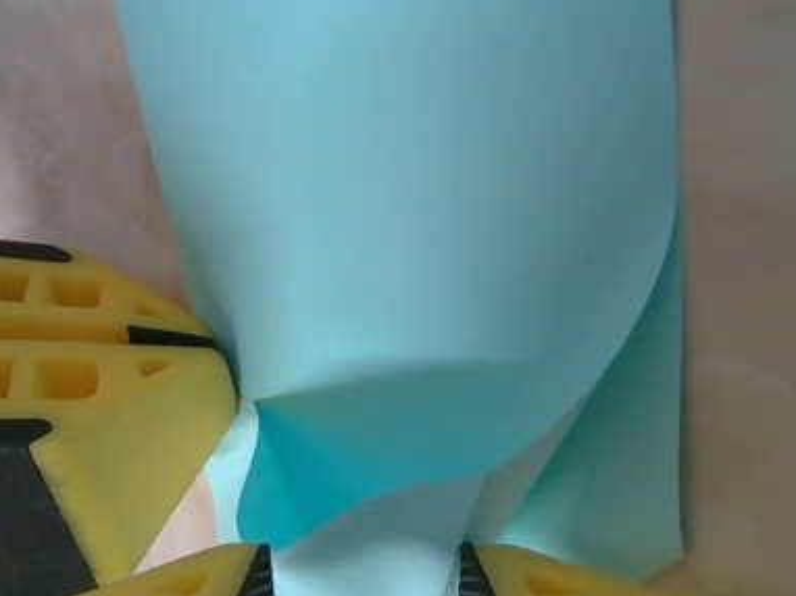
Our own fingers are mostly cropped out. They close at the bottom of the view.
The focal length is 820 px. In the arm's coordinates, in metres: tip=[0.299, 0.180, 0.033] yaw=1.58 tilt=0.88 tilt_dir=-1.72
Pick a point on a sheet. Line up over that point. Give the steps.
Sheet: pixel (384, 119)
Going straight down, the gripper lands at: (491, 511)
Error right in the image: about -0.021 m
Error up in the image: about 0.048 m
Image right, in the arm's axes = (cos(yaw), sin(yaw)) = (cos(1.58), sin(1.58)) = (-0.009, 1.000)
Image up, in the arm's axes = (-sin(yaw), cos(yaw)) = (-1.000, -0.009)
Move = error right * image right + error up * image up = -0.021 * (-0.009, 1.000) + 0.048 * (-1.000, -0.009) = (-0.048, -0.021) m
Target = tip + move = (0.299, 0.180) + (-0.048, -0.021) = (0.251, 0.159) m
Distance to move = sqrt((-0.048)^2 + (-0.021)^2) = 0.052 m
Lined up before the move (within 0.02 m)? 0.052 >= 0.02, so no
